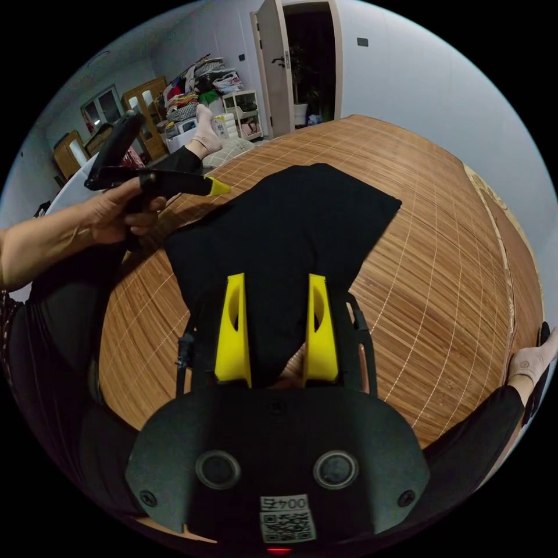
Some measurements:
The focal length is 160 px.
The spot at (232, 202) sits 28 centimetres from the camera.
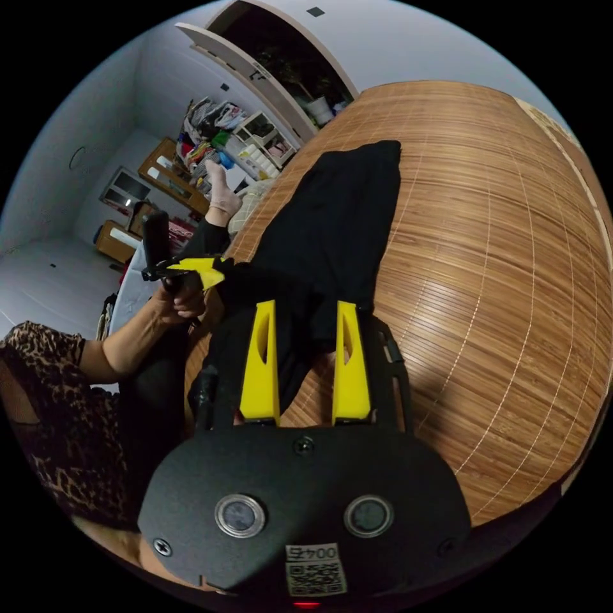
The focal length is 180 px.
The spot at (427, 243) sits 19 centimetres from the camera.
